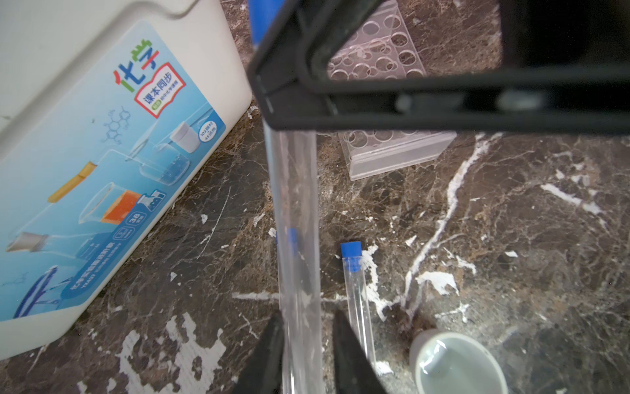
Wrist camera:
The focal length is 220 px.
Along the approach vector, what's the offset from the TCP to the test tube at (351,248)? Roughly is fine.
Around 70mm forward.
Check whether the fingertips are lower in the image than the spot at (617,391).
No.
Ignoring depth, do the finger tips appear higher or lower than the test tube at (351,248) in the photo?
In the photo, the finger tips appear lower than the test tube at (351,248).
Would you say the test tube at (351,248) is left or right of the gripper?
Right for the test tube at (351,248).
